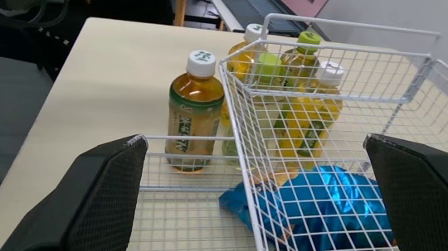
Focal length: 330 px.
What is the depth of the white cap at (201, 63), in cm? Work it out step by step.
Physical size ≈ 2.9 cm
Edges: (201, 50), (201, 77)
Size in pixels = 77 − 50 = 27 px
Depth = focal length × physical size / size in pixels = 330 × 2.9 / 27 = 35.4 cm
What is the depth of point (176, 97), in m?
0.347
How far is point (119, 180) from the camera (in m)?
0.077
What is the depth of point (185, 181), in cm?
38.6
